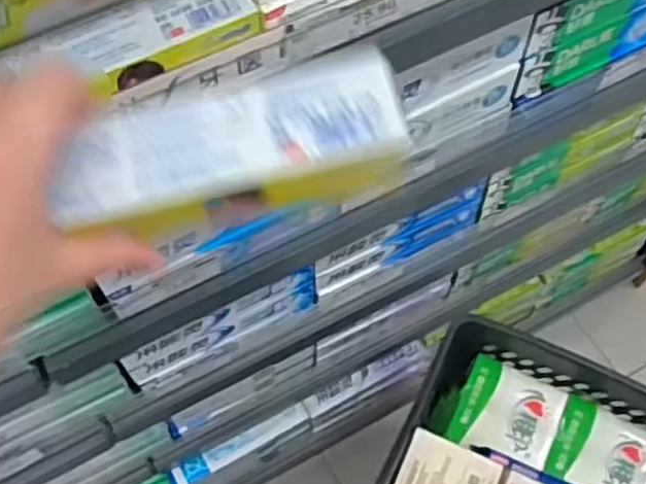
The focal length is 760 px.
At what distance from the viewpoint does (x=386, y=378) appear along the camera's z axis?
4.123ft

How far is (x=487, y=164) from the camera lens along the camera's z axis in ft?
2.69

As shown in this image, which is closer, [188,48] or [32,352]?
[188,48]

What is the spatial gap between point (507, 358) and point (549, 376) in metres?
0.06

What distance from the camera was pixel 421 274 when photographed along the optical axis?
3.260ft

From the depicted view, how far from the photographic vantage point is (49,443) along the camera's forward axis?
0.85 metres

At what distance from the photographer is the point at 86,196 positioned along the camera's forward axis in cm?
32.1

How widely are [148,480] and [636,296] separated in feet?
3.29

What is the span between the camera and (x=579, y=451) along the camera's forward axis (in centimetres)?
100.9

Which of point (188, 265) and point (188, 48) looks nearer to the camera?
point (188, 48)

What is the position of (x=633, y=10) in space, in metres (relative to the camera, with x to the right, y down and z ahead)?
(0.290, -0.216, 0.710)

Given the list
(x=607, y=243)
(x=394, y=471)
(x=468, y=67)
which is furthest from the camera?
(x=607, y=243)

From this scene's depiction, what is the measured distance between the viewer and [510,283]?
1243 millimetres

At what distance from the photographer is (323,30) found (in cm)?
48.8

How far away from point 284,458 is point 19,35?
96.8 cm

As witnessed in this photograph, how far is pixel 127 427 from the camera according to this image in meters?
0.90

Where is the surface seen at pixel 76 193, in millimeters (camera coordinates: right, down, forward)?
(-104, -21, 321)

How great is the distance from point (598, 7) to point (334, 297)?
434 mm

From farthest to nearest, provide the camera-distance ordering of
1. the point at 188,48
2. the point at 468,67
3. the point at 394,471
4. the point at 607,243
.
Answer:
the point at 607,243
the point at 394,471
the point at 468,67
the point at 188,48

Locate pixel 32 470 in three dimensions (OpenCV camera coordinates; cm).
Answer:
(-33.8, 26.6, 88.0)

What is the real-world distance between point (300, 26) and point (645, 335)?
1.25 metres

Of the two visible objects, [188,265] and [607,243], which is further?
[607,243]

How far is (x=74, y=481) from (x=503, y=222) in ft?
2.15
